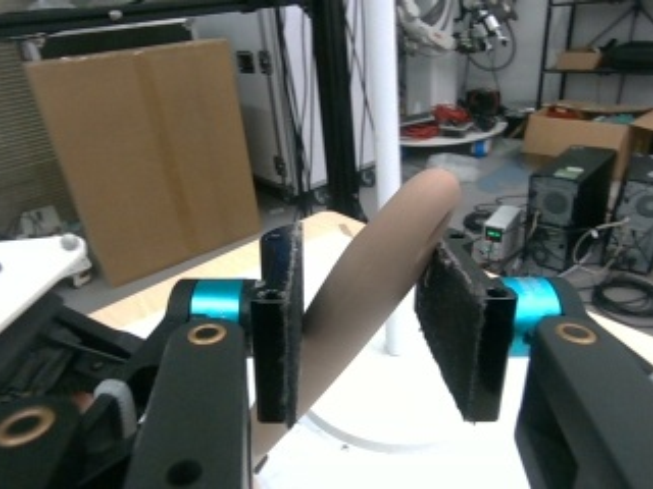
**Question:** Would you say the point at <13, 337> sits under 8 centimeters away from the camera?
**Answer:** No

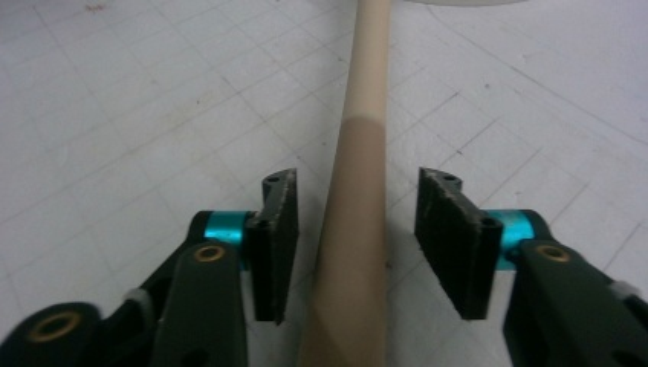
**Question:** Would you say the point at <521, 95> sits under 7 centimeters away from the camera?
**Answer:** No

